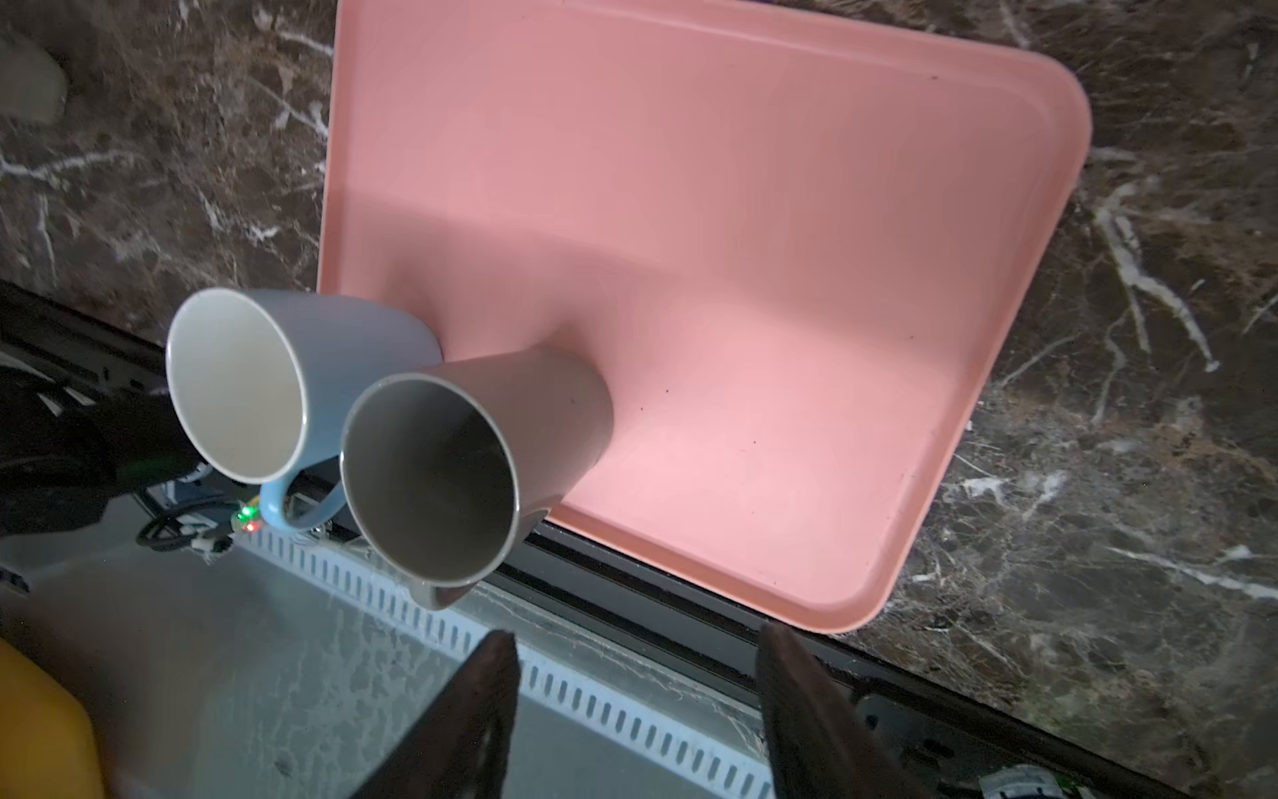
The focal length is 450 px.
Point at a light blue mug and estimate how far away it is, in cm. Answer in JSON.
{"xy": [273, 359], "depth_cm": 23.7}
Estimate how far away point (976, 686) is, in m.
0.243
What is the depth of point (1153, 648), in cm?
21.8
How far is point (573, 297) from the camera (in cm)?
26.1
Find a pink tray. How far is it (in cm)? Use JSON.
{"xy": [747, 198], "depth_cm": 22.7}
